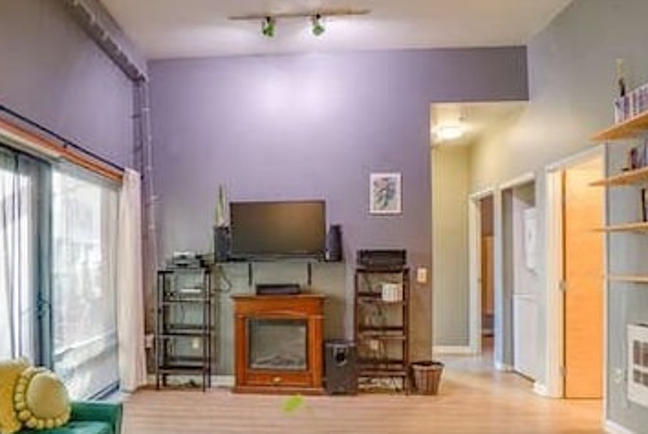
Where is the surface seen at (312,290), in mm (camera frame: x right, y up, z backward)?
(-143, -779, -5837)

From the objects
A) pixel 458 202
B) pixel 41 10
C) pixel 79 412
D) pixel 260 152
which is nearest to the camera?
pixel 79 412

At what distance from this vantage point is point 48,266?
3.85 m

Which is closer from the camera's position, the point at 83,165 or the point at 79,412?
the point at 79,412

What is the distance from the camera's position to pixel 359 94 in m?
6.08

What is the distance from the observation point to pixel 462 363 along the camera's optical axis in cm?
718

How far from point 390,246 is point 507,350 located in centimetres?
211

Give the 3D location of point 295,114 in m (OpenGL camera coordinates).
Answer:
(-0.33, 1.06, -6.03)

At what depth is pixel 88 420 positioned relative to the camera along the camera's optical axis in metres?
2.80

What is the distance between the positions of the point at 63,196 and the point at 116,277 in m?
1.28

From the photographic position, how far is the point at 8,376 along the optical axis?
2.64 meters

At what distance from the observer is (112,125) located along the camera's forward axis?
5.21 metres

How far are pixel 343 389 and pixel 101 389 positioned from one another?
7.58 feet

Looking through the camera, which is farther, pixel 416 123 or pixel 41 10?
pixel 416 123

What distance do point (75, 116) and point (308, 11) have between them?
2172mm

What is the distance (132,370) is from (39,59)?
9.77 ft

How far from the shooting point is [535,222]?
5898mm

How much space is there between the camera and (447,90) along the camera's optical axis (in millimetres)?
6143

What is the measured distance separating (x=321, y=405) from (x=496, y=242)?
3.29 meters

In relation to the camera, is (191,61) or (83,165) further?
(191,61)

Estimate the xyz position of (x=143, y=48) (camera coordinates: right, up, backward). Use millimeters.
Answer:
(-1857, 1700, -5727)

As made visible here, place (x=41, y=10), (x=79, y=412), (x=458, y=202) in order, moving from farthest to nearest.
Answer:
(x=458, y=202)
(x=41, y=10)
(x=79, y=412)

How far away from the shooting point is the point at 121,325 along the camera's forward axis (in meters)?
5.20
